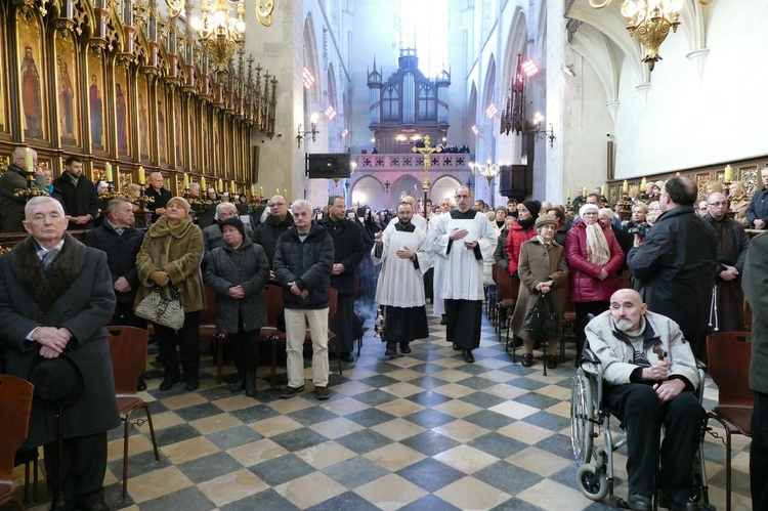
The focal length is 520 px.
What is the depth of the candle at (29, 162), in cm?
450.0
